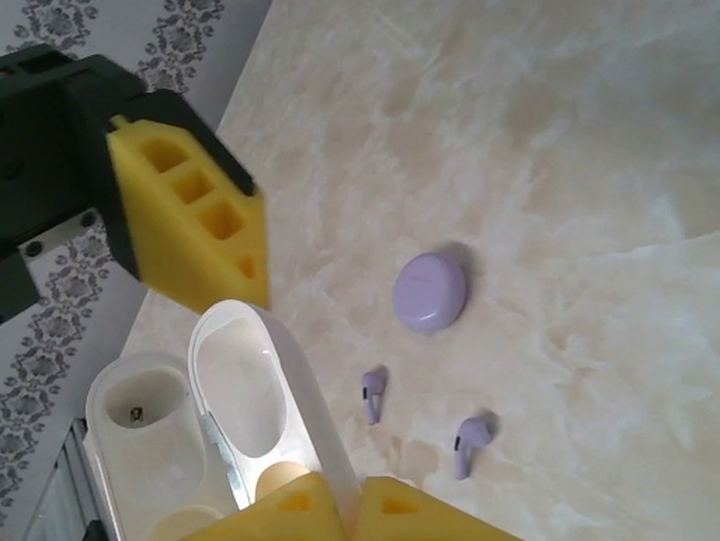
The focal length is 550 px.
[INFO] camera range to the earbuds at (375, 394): 34.9 cm.
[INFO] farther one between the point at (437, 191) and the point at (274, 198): The point at (274, 198).
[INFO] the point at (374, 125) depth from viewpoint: 45.9 cm.
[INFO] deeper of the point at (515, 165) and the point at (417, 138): The point at (417, 138).
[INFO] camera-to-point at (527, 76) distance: 35.2 cm.
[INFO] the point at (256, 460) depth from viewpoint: 9.9 cm.
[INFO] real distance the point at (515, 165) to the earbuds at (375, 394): 16.5 cm.
